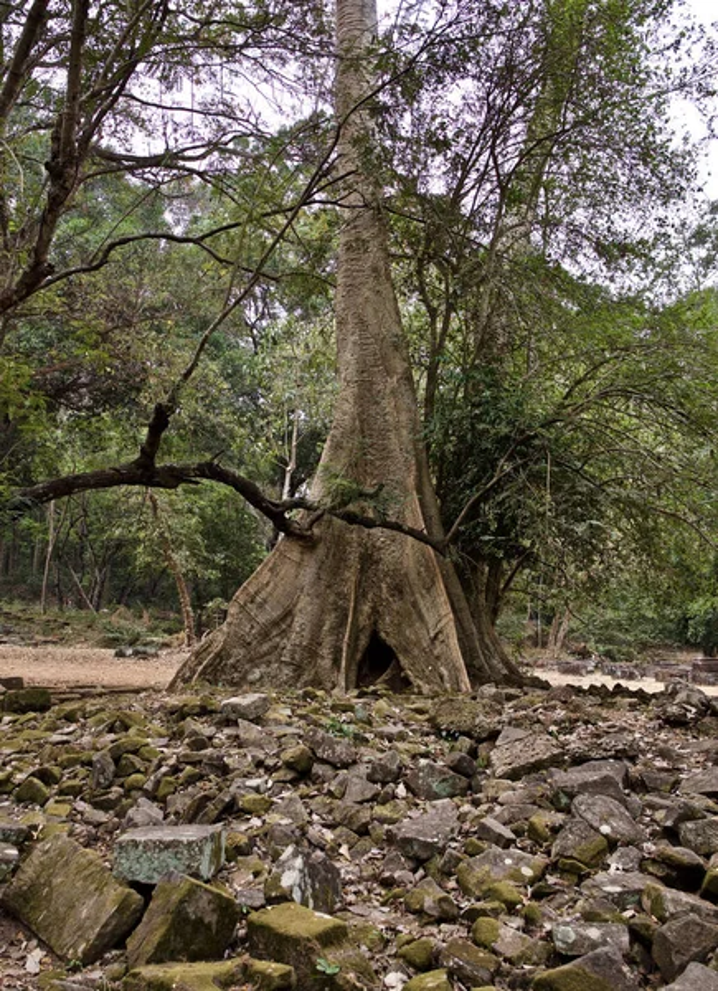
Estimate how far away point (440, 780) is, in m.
3.613
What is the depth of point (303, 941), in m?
2.289
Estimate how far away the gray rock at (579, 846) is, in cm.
289.1
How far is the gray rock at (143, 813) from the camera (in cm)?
317.0
